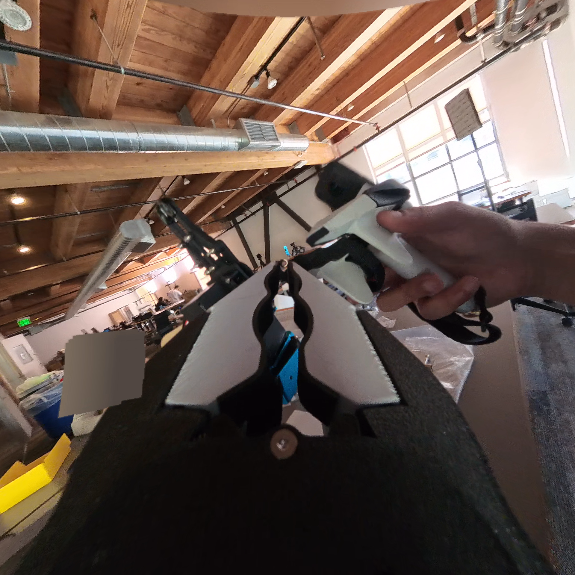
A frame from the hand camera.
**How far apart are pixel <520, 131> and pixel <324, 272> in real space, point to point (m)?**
distance from pixel <520, 131> to pixel <324, 272> is roughly 6.374 m

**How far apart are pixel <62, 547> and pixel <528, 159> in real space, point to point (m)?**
distance from pixel <62, 547> to pixel <528, 159> is roughly 6.550 m

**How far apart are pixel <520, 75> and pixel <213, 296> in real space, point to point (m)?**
distance from pixel <520, 75> to pixel <213, 296> is roughly 6.475 m

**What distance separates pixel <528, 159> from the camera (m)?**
From the lens, pixel <528, 159> is about 4.329 m away.

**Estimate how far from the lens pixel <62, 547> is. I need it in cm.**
The range from the camera to pixel <62, 547> is 4.1 cm.

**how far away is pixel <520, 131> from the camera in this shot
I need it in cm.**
The camera sees pixel <520, 131> at a depth of 425.5 cm.

